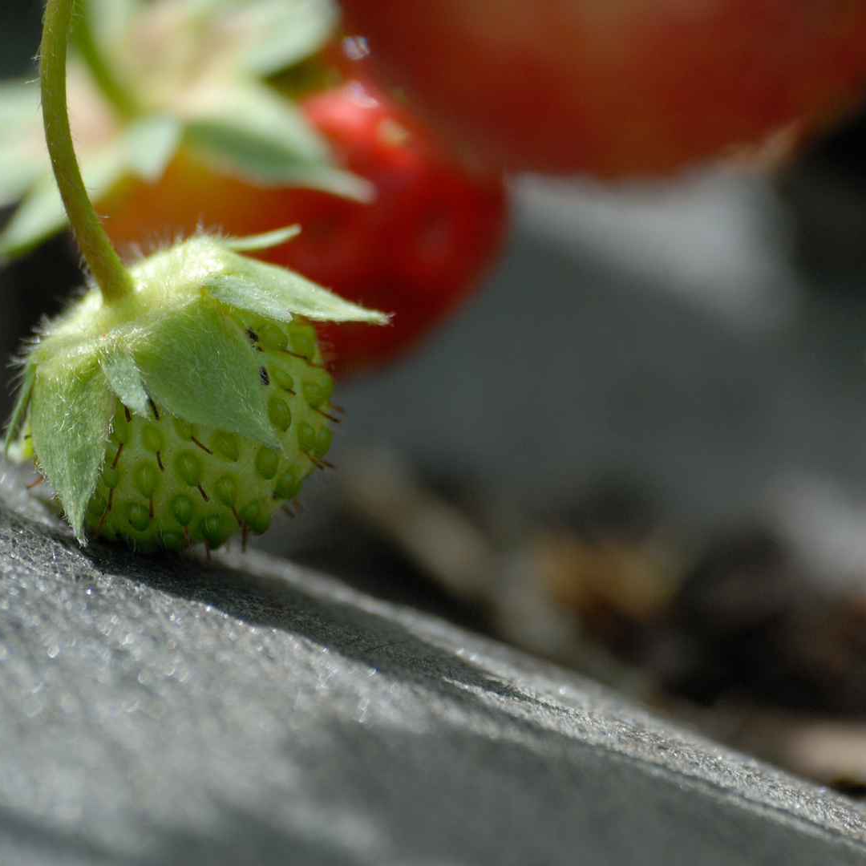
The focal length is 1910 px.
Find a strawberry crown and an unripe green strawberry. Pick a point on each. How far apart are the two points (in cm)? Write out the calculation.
Strawberry crown: at (160, 356), depth ≈ 10.3 cm
Unripe green strawberry: at (184, 398), depth ≈ 10.2 cm
Gap in the image plane ≈ 0.3 cm
Depth gap = 10.3 - 10.2 = 0.1 cm
Total distance = sqrt(gap in the image plane^2 + depth gap^2) = sqrt(0.3^2 + 0.1^2) = 0.3 cm
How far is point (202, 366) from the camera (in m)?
0.10
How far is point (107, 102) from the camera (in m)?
0.14
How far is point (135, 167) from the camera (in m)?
0.14
